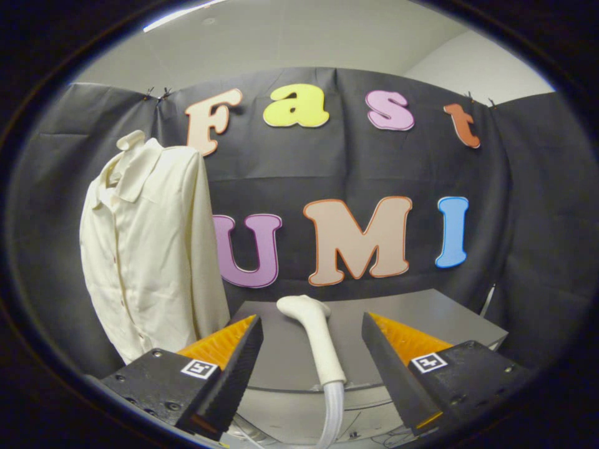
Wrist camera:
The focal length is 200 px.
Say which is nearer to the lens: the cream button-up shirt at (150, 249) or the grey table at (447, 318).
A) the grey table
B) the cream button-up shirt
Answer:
B) the cream button-up shirt
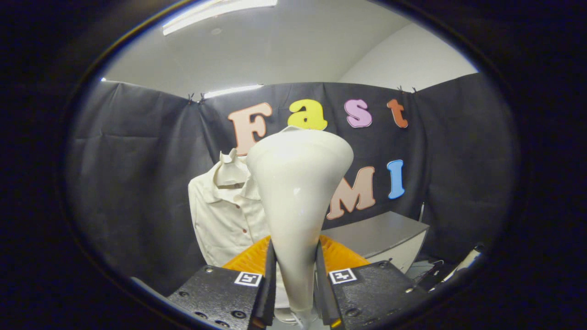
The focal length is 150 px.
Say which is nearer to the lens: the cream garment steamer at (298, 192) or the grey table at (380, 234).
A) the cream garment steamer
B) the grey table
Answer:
A) the cream garment steamer
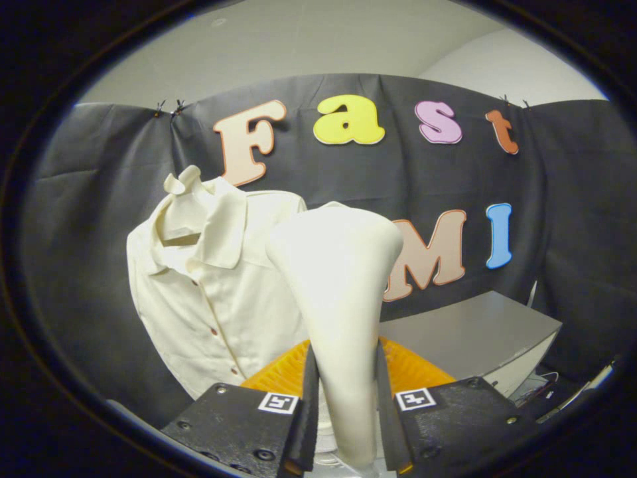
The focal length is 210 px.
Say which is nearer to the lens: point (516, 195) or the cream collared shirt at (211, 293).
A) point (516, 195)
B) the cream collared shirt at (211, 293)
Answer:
B) the cream collared shirt at (211, 293)
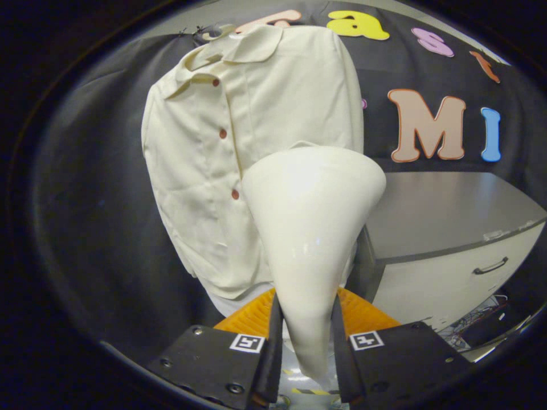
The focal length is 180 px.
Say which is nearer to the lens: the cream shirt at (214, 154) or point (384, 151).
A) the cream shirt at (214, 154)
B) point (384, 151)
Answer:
A) the cream shirt at (214, 154)
